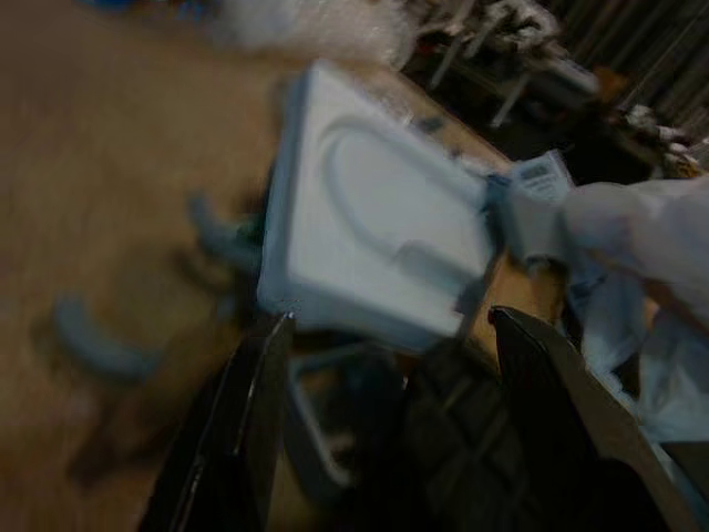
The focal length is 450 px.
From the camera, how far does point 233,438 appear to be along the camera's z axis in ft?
0.23

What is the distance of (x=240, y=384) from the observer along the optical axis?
0.257ft

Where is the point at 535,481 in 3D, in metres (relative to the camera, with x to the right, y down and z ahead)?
(0.033, 0.040, 0.081)

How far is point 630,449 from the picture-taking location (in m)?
0.07

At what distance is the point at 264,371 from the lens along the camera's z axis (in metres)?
0.08

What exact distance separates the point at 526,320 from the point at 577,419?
0.03m

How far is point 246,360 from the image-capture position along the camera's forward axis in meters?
0.08

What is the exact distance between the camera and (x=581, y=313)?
29.5 cm

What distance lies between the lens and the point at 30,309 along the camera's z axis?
0.18m

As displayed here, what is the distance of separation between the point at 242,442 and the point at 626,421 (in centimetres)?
6.1

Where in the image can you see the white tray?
[372,238]

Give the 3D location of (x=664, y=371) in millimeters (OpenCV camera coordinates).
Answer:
(183, 65, 265)

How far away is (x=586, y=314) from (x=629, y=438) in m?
0.24

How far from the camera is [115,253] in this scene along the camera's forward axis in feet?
0.70
